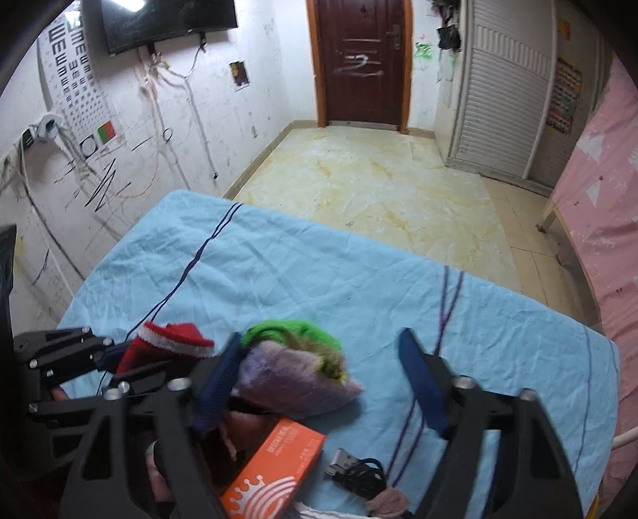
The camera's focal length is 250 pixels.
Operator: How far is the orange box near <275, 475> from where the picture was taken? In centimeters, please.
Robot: About 7.6 cm from the camera.
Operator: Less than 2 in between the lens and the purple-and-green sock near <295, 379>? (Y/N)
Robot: N.
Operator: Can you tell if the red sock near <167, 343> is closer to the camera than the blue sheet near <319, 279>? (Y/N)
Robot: Y.
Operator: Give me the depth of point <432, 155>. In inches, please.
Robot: Roughly 68.7 in.
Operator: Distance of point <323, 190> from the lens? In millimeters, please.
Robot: Its depth is about 1493 mm.
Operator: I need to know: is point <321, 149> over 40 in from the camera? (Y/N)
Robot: Y.
